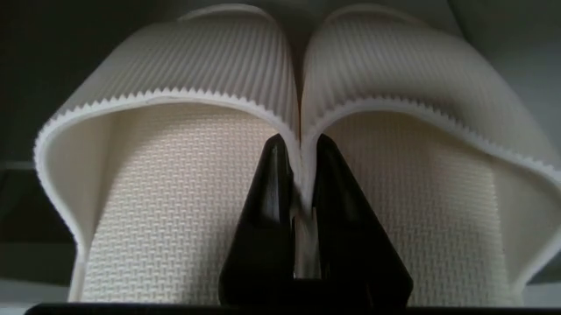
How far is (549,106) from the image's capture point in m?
0.250

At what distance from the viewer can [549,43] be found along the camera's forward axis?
0.829 feet

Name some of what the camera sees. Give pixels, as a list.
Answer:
- white slippers (175, 201)

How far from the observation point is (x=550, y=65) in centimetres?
25.1

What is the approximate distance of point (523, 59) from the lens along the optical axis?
0.896 ft

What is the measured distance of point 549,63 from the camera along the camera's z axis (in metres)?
0.252
